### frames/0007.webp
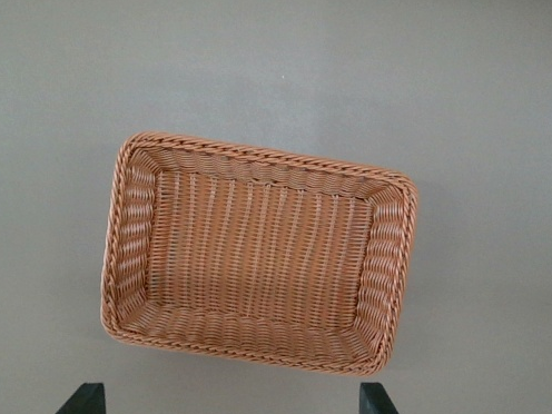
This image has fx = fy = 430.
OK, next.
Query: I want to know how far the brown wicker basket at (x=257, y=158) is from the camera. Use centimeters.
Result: 48.6 cm
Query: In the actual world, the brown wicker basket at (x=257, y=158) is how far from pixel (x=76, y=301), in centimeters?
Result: 31.0 cm
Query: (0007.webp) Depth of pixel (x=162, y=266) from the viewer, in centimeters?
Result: 55.7 cm
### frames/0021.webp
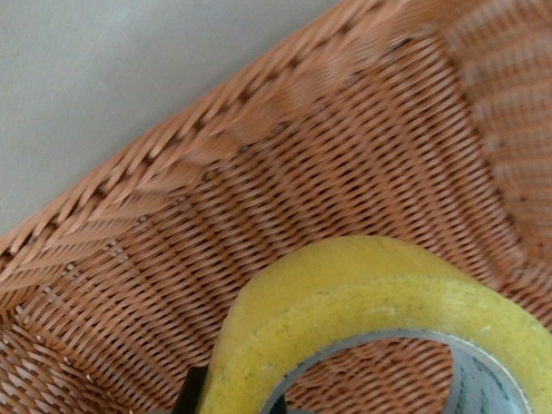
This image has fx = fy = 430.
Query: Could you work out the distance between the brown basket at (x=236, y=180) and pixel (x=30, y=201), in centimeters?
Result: 11.3 cm
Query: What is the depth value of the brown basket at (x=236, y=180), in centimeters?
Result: 24.4 cm
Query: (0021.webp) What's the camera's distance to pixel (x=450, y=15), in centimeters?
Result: 22.2 cm
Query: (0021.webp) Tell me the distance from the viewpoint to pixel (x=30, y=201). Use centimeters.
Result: 22.9 cm
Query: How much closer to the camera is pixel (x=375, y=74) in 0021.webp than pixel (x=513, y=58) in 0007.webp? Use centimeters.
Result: 32.3 cm
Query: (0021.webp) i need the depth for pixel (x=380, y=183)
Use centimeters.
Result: 26.1 cm
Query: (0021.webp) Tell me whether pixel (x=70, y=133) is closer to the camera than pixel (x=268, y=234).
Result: yes
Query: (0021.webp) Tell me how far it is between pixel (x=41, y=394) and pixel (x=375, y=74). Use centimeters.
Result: 25.2 cm
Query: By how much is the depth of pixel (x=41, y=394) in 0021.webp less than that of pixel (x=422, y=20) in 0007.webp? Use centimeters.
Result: 32.9 cm
